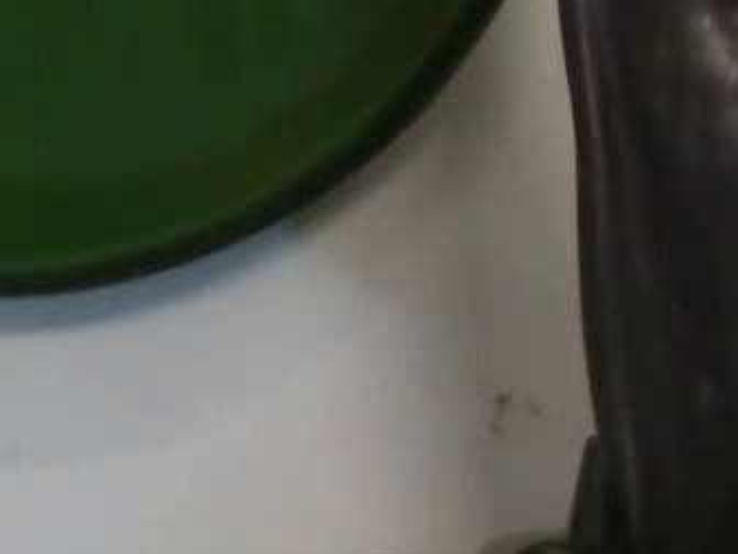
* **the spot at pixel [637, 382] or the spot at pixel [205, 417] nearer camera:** The spot at pixel [637, 382].
